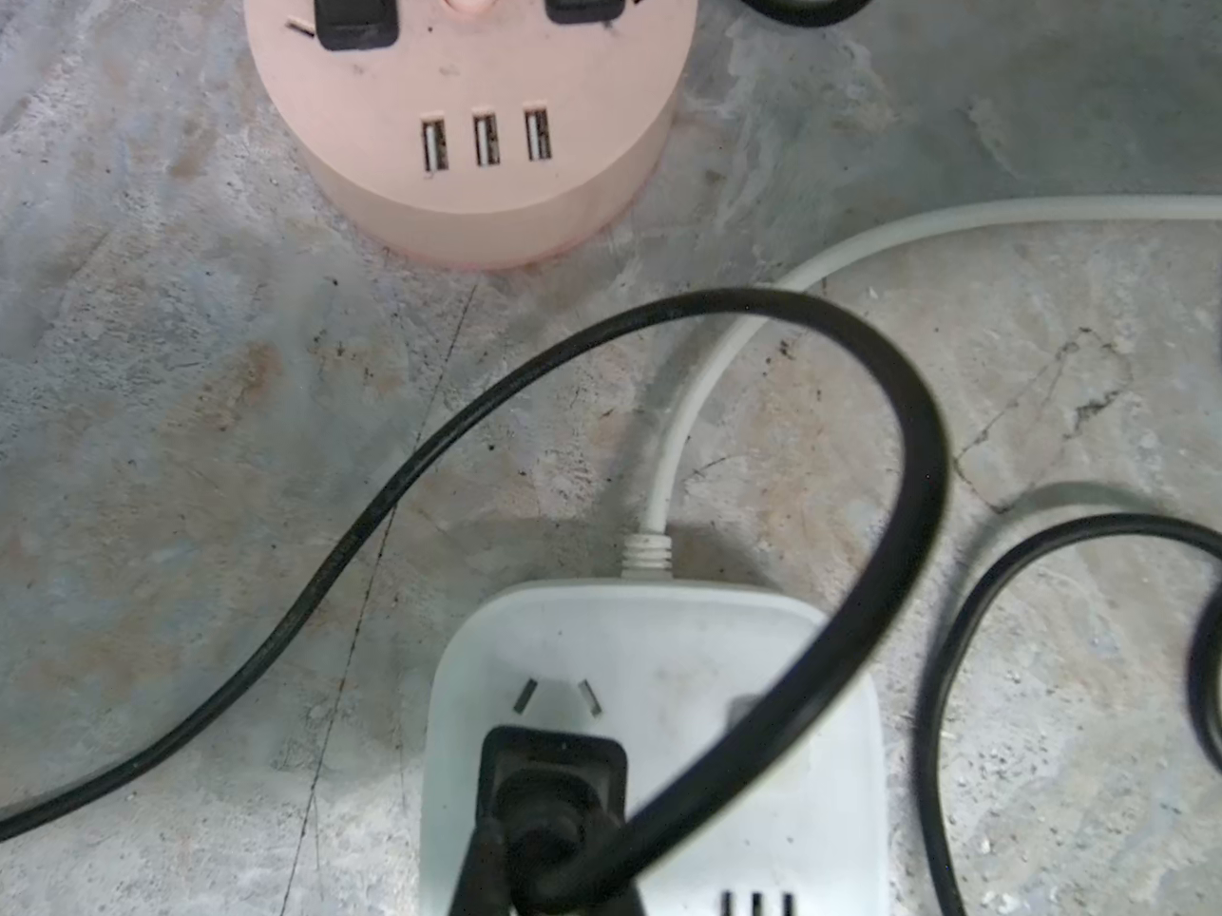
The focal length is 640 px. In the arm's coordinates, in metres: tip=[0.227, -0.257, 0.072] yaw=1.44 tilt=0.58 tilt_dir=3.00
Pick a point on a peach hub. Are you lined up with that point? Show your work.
Peach hub: pixel (467, 124)
Going straight down, the gripper lands at: (545, 843)
Gap right in the picture: about -0.016 m
Gap up in the picture: about 0.131 m
Picture right, in the arm's axes = (cos(yaw), sin(yaw)) = (cos(1.44), sin(1.44)) = (0.130, 0.991)
Picture up, in the arm's axes = (-sin(yaw), cos(yaw)) = (-0.991, 0.130)
Move = gap right * picture right + gap up * picture up = -0.016 * (0.130, 0.991) + 0.131 * (-0.991, 0.130) = (-0.132, 0.001) m
New position = tip + move = (0.227, -0.257) + (-0.132, 0.001) = (0.095, -0.256) m
Length of the move = sqrt((-0.132)^2 + 0.001^2) = 0.132 m
Lined up (within 0.02 m)? 0.132 >= 0.02, so no
